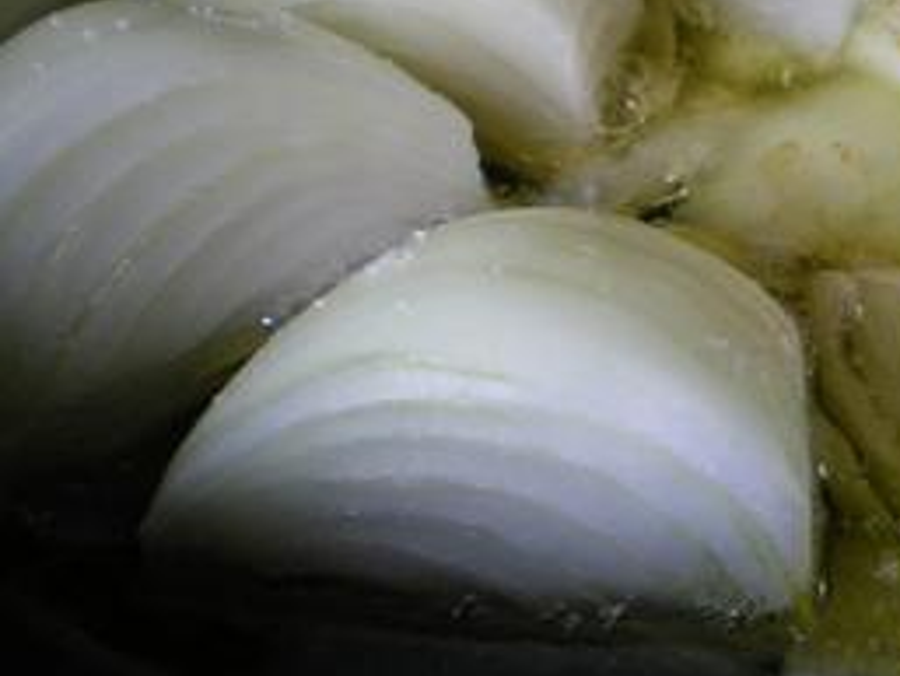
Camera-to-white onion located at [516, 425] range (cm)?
30 centimeters

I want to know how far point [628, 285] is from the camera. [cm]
31 centimeters

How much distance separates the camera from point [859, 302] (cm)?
34 centimeters

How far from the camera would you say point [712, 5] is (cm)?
38 centimeters

